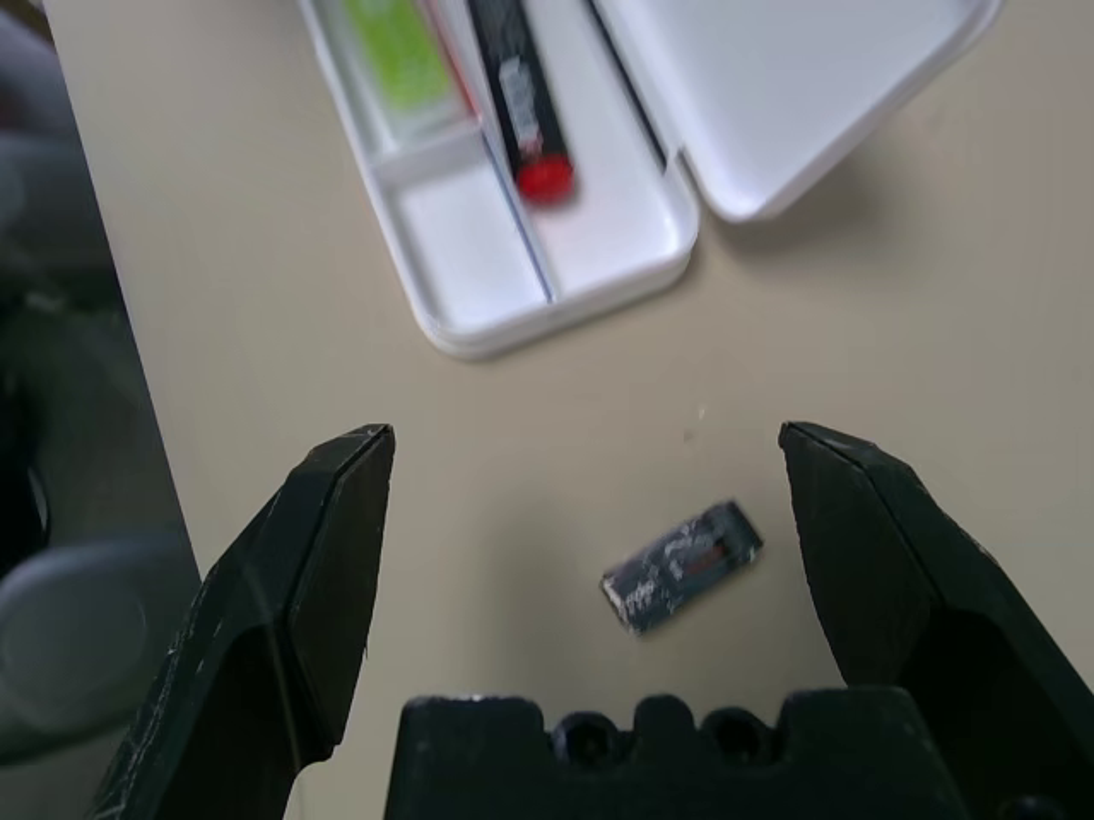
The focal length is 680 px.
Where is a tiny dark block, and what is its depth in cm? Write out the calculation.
Location: (682, 566)
Opposite edges: (614, 610), (750, 523)
Span in pixels = √((750 - 614)² + (610 - 523)²) = 161 px
Physical span ≈ 4.4 cm
Depth = focal length × physical span / span in pixels = 680 × 4.4 / 161 = 18.6 cm
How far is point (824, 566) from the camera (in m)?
0.106
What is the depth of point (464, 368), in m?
0.201
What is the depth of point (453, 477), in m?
0.194
